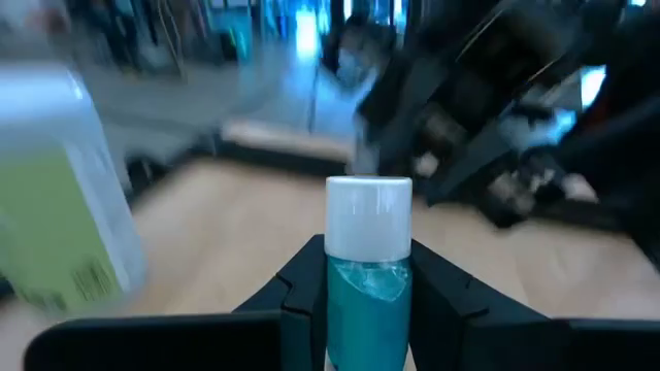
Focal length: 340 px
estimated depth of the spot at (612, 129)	17 inches.
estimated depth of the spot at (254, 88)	143 inches.
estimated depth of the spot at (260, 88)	144 inches.
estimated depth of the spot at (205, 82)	143 inches.
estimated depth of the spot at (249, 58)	181 inches.
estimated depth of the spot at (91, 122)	11 inches.
